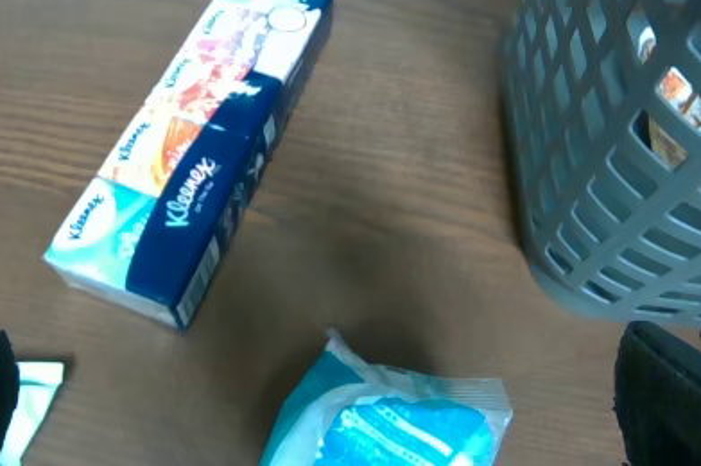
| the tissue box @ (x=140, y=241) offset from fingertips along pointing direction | 18.1 cm |
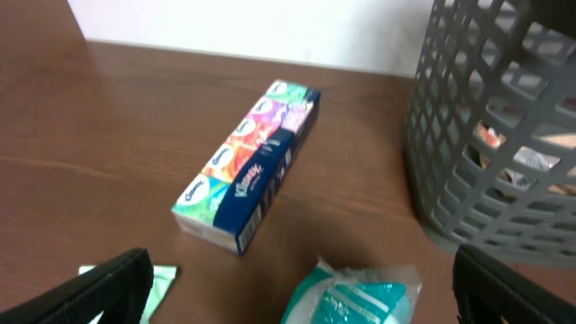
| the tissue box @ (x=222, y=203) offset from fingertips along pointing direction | 17.3 cm |
